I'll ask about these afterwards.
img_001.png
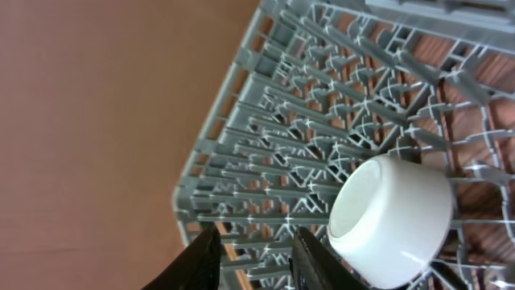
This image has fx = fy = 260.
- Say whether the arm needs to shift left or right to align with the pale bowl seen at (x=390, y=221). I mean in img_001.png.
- right
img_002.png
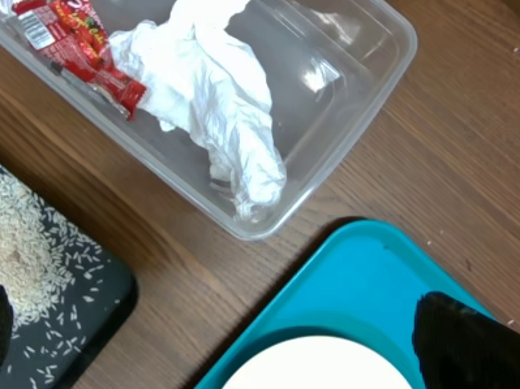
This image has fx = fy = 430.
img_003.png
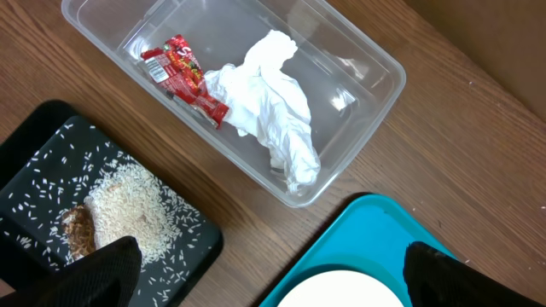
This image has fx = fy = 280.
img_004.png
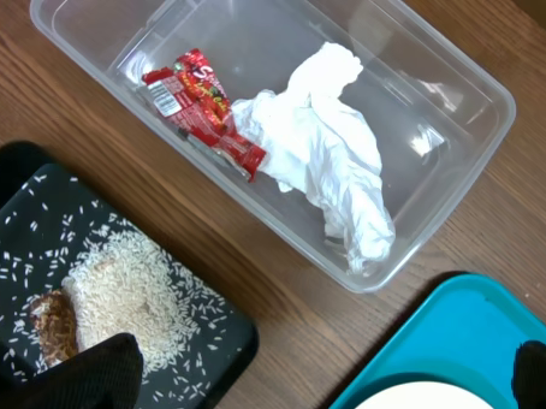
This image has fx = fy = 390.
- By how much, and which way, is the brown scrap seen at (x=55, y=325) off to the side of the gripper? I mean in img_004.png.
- 22.9 cm left
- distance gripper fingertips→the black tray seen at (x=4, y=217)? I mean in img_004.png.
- approx. 38.6 cm
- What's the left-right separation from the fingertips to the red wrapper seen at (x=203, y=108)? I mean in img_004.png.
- 11.3 cm left
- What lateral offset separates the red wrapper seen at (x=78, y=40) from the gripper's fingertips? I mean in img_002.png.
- 11.3 cm left
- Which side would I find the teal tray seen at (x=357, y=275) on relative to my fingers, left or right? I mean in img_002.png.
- right
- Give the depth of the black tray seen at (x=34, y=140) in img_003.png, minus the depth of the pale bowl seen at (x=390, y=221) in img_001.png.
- 14.2 cm
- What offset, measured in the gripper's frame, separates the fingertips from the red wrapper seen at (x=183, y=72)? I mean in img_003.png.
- 11.4 cm left, 1.2 cm up and 28.9 cm forward
